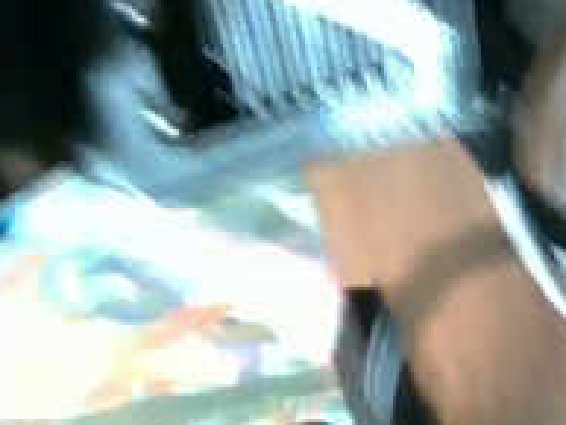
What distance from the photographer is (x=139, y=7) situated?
0.16 metres

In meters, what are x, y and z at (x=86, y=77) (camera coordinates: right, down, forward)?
(-0.033, -0.024, 0.177)

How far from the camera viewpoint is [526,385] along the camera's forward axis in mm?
397

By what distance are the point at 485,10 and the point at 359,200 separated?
1.671 feet

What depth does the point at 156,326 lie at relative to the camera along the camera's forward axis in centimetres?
113.2

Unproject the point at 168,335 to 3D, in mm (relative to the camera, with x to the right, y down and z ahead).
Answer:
(-124, 140, 1146)

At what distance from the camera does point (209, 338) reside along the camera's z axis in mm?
1159

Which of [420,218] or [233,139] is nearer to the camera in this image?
[233,139]

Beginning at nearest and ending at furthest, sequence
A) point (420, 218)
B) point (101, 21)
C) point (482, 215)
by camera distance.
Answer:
point (101, 21) < point (482, 215) < point (420, 218)

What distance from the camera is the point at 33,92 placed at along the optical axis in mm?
181

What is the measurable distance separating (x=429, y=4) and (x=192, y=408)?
1.13 meters

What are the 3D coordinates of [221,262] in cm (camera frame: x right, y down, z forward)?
(-6.2, 5.4, 109.1)

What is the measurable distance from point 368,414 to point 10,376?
26.94 inches

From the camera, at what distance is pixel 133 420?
1.22 meters

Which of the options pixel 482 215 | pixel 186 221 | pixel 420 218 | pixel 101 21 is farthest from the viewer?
pixel 186 221

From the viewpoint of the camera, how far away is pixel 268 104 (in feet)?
0.54

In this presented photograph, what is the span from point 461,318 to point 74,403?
2.635 feet

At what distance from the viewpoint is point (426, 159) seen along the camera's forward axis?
515 mm

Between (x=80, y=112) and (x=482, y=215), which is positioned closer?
(x=80, y=112)

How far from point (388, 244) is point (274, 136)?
1.406ft

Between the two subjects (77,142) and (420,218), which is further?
(420,218)

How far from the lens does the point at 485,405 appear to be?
44.1 centimetres

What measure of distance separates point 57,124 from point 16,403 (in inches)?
40.81
